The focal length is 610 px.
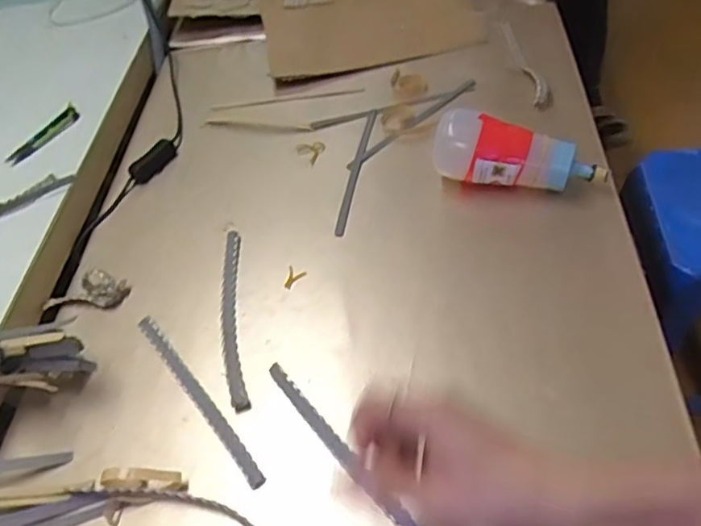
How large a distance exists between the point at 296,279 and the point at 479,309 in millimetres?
166

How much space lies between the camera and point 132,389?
515 mm

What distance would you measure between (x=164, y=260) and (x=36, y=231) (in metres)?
0.136

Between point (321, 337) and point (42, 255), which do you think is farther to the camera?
point (42, 255)

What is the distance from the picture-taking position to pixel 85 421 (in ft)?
1.647

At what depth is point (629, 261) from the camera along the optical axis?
20.69 inches

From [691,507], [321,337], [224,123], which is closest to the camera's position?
[691,507]

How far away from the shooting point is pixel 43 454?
0.483 meters

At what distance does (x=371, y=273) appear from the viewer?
1.806 feet

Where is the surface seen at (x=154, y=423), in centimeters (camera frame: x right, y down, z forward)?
(-15.8, 12.9, 49.1)

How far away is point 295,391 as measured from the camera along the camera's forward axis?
1.586 ft

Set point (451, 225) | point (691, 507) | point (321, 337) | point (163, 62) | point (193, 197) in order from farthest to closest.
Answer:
point (163, 62), point (193, 197), point (451, 225), point (321, 337), point (691, 507)

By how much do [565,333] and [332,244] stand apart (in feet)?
0.734

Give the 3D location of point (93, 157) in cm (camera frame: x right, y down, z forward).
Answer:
(-28.1, -11.5, 66.6)

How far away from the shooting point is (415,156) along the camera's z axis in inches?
24.32

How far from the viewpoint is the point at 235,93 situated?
0.750 m

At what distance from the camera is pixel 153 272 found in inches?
23.26

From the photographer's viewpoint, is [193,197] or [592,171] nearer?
[592,171]

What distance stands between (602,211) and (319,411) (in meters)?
0.315

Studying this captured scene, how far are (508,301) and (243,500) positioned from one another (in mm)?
266

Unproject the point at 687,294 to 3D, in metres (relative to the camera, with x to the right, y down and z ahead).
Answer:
(0.474, 0.044, 0.857)

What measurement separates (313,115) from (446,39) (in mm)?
375

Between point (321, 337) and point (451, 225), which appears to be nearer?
point (321, 337)
